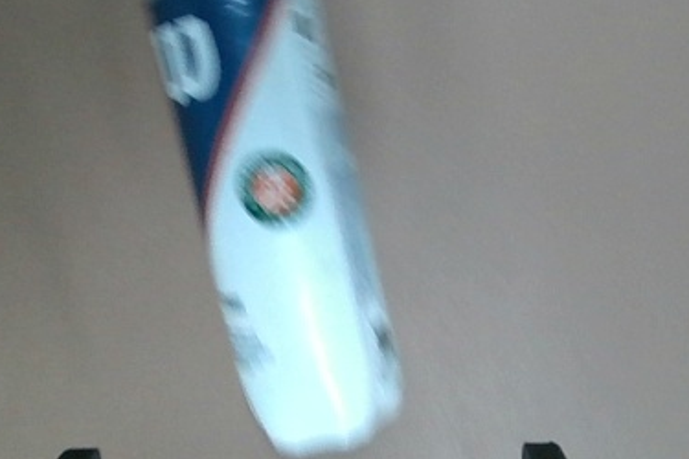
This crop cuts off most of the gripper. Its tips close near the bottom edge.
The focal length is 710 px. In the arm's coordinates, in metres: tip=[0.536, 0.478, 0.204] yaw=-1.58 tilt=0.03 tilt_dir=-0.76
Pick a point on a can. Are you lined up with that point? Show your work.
Can: pixel (239, 39)
Going straight down, the gripper lands at: (323, 329)
Error right in the image: about -0.029 m
Error up in the image: about 0.108 m
Image right, in the arm's axes = (cos(yaw), sin(yaw)) = (cos(-1.58), sin(-1.58)) = (-0.009, -1.000)
Image up, in the arm's axes = (-sin(yaw), cos(yaw)) = (1.000, -0.009)
Move = error right * image right + error up * image up = -0.029 * (-0.009, -1.000) + 0.108 * (1.000, -0.009) = (0.108, 0.028) m
New position = tip + move = (0.536, 0.478) + (0.108, 0.028) = (0.644, 0.506) m
Length of the move = sqrt(0.108^2 + 0.028^2) = 0.112 m
Lined up (within 0.02 m)? 0.112 >= 0.02, so no
